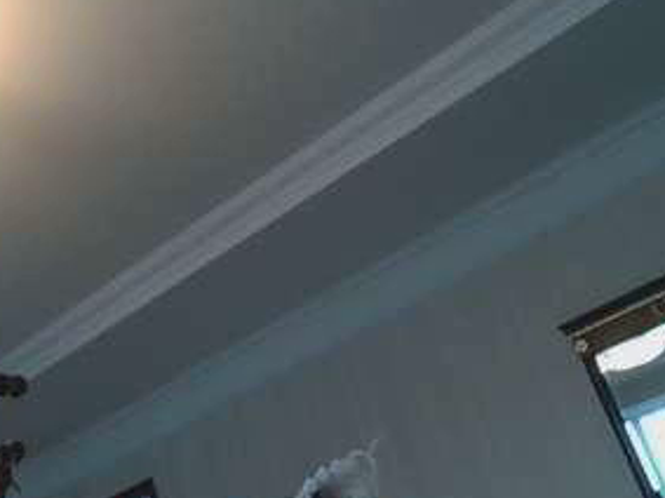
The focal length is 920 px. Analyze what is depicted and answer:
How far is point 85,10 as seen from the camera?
86.55 inches

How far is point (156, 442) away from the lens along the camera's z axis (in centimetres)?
480.8

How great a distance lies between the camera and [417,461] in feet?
13.04

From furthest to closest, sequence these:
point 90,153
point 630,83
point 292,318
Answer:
point 292,318, point 630,83, point 90,153

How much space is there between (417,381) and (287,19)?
78.07 inches

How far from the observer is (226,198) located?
10.918 feet

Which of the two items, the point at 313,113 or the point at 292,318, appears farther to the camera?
the point at 292,318

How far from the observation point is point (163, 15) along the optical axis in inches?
91.35

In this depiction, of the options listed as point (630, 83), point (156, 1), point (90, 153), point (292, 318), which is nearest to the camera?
point (156, 1)

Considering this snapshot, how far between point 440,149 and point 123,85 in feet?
3.99

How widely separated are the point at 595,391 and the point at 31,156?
2.25 m

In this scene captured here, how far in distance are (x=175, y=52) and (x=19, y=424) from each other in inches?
105.50

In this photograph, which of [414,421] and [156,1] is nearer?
[156,1]

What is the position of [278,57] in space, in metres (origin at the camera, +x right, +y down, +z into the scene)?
(-0.158, -0.543, 2.664)

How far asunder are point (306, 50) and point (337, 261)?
1.38 metres

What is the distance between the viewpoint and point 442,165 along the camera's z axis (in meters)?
3.40

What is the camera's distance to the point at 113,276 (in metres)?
3.60

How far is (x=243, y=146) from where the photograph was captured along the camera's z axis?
10.017 ft

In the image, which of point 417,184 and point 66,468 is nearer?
point 417,184

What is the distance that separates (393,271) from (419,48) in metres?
1.43

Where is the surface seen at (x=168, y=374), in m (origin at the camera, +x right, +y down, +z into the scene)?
(-0.824, 0.631, 4.539)

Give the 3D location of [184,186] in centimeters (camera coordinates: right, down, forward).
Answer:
(-50.9, -21.1, 314.8)

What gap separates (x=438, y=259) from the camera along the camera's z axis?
4.04m
